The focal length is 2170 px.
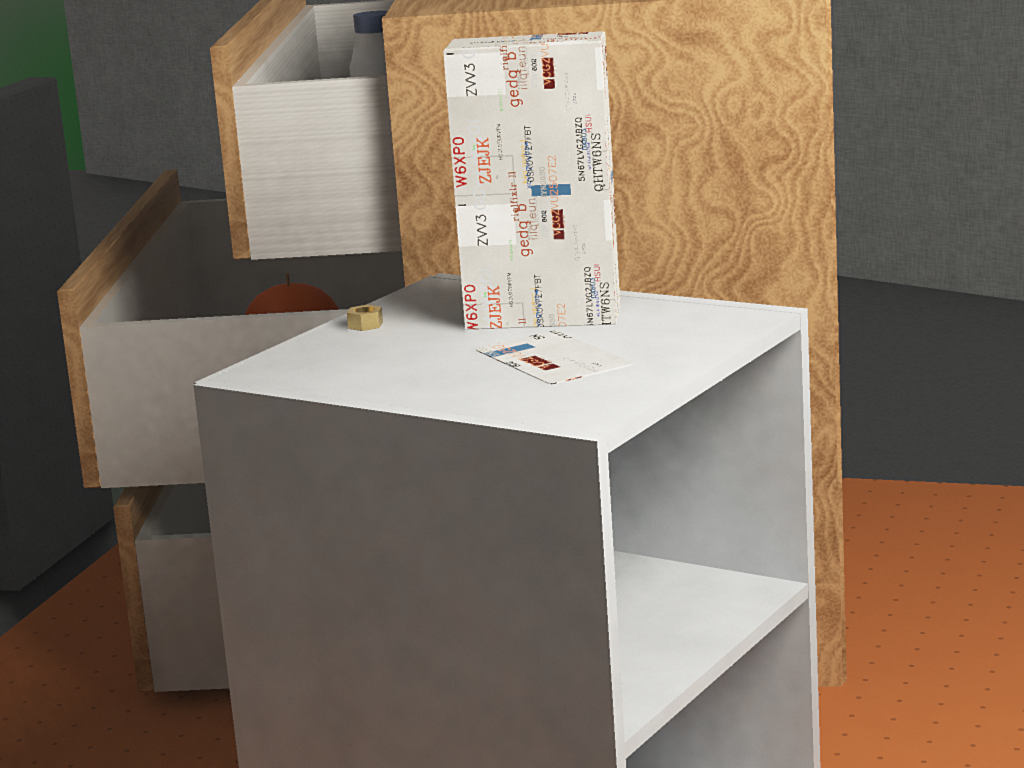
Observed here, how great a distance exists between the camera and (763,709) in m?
1.363

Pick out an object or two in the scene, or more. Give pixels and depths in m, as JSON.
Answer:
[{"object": "card", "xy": [553, 357], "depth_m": 1.215}]

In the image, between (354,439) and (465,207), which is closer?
(354,439)

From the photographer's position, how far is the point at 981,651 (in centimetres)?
162.5

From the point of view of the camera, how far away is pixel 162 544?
62.69 inches

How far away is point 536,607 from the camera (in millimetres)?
1129

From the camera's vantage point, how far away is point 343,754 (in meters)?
1.236

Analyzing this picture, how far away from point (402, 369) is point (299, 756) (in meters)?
0.235

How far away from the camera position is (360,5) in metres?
1.850

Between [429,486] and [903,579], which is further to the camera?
[903,579]

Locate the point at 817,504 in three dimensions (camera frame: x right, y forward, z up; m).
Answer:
(0.217, 1.543, -0.086)

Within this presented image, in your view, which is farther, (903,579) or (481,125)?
(903,579)

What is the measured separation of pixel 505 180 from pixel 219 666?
539mm

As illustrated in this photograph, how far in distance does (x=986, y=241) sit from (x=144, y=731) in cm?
365.7

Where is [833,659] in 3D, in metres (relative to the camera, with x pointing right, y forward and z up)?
(0.234, 1.579, -0.200)

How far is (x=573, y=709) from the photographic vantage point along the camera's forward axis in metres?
1.136

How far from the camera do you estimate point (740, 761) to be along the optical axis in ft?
4.544

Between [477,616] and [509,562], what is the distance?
4.2 centimetres
